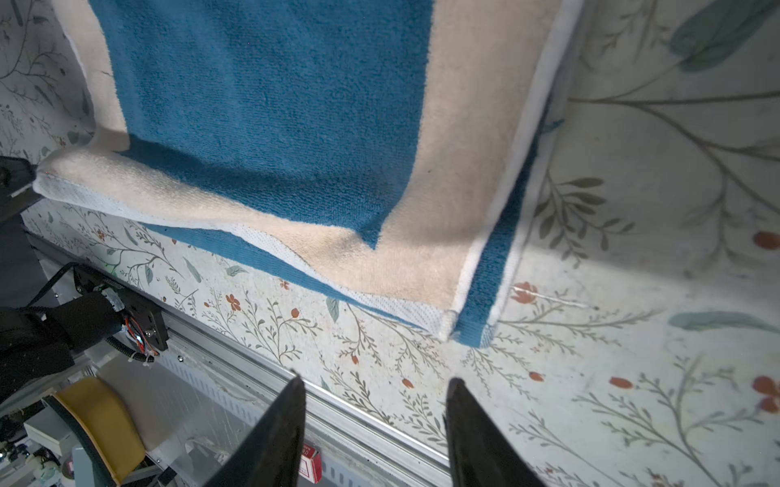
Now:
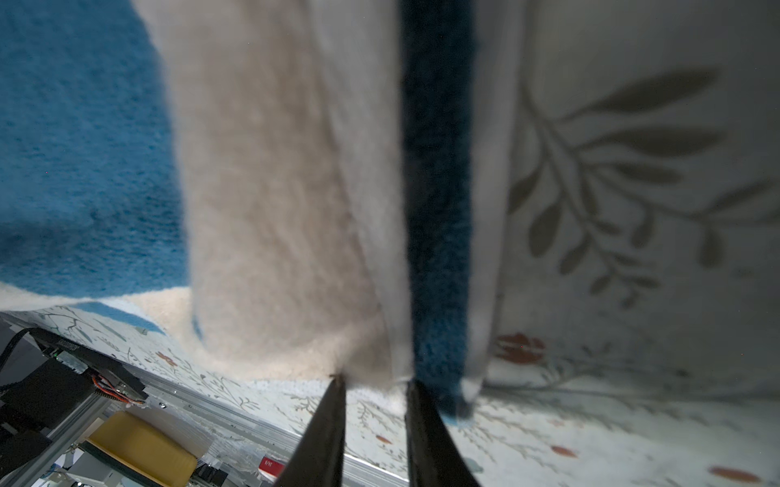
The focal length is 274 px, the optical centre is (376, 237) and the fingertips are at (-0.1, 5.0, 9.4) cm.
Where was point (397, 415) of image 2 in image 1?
[432, 351]
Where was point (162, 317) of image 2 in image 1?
[305, 247]
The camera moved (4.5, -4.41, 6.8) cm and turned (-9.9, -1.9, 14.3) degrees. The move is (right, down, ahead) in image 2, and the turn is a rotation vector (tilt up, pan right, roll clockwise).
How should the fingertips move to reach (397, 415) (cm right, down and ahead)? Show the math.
Same point in image 1: (432, 351)
Lens distortion: small
With the camera's turn undone = (432, 351) rotated by (9.9, 1.9, -14.3) degrees = (458, 283)
Parallax in y = 283 - 415 = -132 px
Pixels from centre = 283 - 237 = 46 px
Depth = (focal length * move down - pixels from centre * move ahead) / parallax = (274 * (-4.41) - 46 * 6.8) / (-132) = (-1208.34 - 312.8) / (-132) = -1521.14 / (-132) = 11.5 cm
Right of the camera ≈ 0.9 cm
Down from the camera ≈ 7.0 cm
Offset = (right, down, depth) - fingertips = (0.9, 7.0, 11.5) - (-0.1, 5.0, 9.4) = (1.0, 2.0, 2.1) cm
Between the fingers? no
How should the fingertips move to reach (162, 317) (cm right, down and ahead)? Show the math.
Same point in image 1: (305, 247)
Lens distortion: small
With the camera's turn undone = (305, 247) rotated by (9.9, 1.9, -14.3) degrees = (313, 216)
Parallax in x = 313 - 162 = 151 px
Pixels from centre = 313 - 376 = -63 px
Depth = (focal length * move right - pixels from centre * move ahead) / parallax = (274 * 4.5 - (-63) * 6.8) / 151 = (1233 - (-428.4)) / 151 = 1661.4 / 151 = 11.0 cm
Right of the camera ≈ -8.6 cm
Down from the camera ≈ 3.0 cm
Offset = (right, down, depth) - fingertips = (-8.6, 3.0, 11.0) - (-0.1, 5.0, 9.4) = (-8.5, -2.0, 1.6) cm
Between the fingers? no
